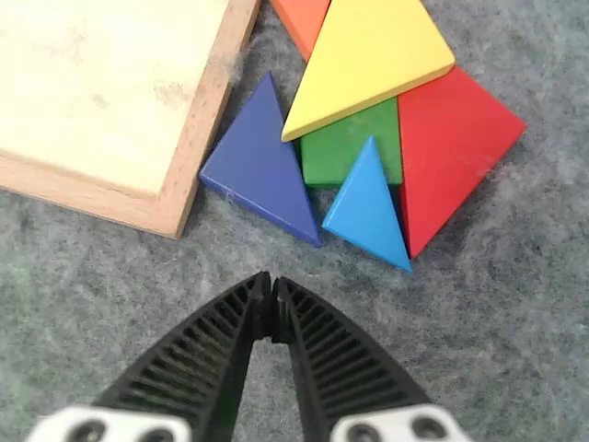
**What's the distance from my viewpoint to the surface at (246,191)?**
Somewhere near 0.140 m.

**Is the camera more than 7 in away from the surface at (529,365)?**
No

